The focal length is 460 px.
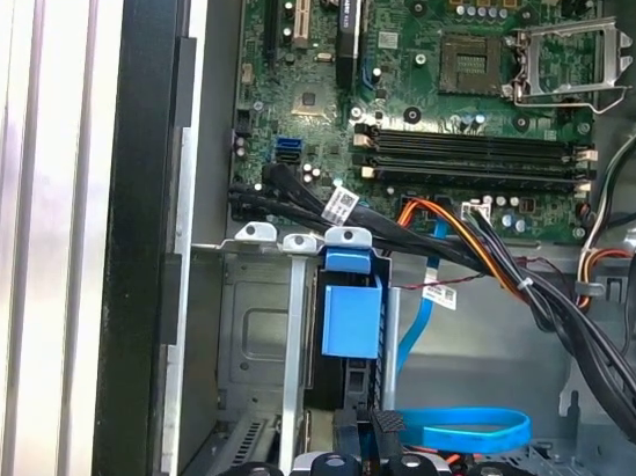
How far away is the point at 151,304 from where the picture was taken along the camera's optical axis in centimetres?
15.4

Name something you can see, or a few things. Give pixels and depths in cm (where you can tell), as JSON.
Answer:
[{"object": "cage walls", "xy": [257, 319], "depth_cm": 32.4}, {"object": "looped blue data cable", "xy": [465, 429]}]

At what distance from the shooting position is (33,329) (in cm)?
33.3

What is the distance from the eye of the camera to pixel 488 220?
0.930 ft

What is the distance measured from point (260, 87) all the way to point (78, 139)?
140 millimetres

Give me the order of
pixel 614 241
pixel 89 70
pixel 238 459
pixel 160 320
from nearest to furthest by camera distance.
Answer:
1. pixel 160 320
2. pixel 238 459
3. pixel 614 241
4. pixel 89 70

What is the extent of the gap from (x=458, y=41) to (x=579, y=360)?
0.221 meters

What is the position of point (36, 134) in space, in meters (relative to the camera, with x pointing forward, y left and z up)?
(0.342, 0.204, 0.075)

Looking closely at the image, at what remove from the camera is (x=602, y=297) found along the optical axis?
0.270 metres

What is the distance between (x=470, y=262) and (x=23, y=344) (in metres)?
0.314

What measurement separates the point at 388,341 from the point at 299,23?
227mm

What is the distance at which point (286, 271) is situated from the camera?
32.4cm

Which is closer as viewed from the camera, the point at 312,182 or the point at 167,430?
the point at 167,430

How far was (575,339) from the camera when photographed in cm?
22.8

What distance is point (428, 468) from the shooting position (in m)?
0.108

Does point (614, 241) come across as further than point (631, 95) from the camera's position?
Yes

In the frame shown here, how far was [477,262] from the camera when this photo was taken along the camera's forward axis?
10.21 inches

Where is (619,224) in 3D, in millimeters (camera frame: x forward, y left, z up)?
(312, -212, 10)
